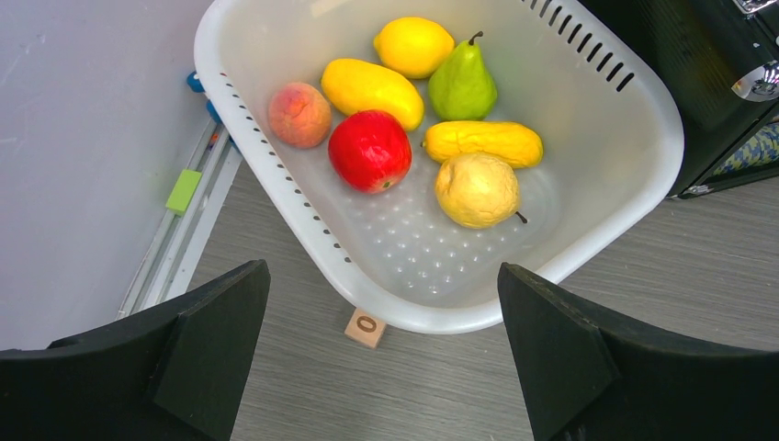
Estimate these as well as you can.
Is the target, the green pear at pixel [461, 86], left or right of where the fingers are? right
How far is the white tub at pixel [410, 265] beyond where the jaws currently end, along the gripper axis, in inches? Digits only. 5.4
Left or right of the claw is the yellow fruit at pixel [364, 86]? left
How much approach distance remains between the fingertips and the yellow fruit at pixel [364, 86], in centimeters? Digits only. 28.7
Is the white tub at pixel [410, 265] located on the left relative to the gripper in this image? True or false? False
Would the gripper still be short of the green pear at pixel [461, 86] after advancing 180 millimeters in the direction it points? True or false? True
